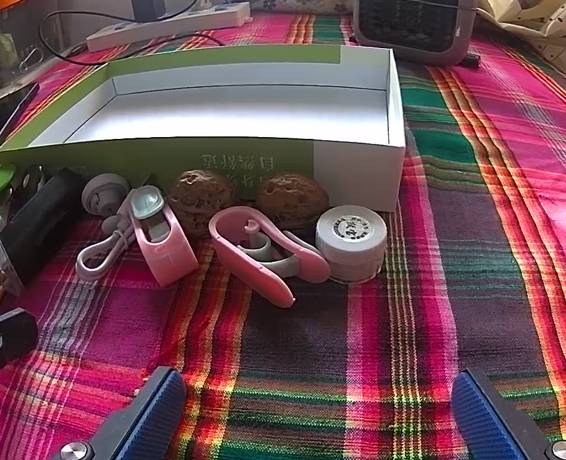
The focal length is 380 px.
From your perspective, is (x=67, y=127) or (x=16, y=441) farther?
(x=67, y=127)

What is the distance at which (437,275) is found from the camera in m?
0.14

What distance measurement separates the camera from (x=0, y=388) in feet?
0.38

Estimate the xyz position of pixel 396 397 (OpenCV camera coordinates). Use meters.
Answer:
(0.035, 0.052, 0.108)

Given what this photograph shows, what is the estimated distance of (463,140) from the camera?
219 millimetres

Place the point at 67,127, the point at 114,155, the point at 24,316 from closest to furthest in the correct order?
the point at 24,316 → the point at 114,155 → the point at 67,127

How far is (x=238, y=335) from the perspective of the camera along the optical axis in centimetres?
13.0

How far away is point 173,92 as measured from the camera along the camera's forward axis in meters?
0.30

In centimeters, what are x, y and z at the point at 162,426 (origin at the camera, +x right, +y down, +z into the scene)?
(-3.4, 5.2, 8.9)

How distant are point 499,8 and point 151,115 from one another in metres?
0.50

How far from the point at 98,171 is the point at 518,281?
0.696 ft

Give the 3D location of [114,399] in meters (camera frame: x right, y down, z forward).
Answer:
(-0.060, 0.057, 0.114)

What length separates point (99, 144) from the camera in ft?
0.58

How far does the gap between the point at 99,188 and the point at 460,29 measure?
316 millimetres

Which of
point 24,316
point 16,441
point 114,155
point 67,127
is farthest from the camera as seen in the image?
point 67,127

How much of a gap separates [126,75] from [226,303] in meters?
0.26

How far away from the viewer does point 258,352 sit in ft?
0.41

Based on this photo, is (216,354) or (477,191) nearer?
(216,354)

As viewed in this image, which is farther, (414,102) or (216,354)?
(414,102)

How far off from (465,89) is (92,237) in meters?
0.30

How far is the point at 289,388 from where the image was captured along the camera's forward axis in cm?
11.4

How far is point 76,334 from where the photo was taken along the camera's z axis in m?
0.13

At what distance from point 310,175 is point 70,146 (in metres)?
0.13
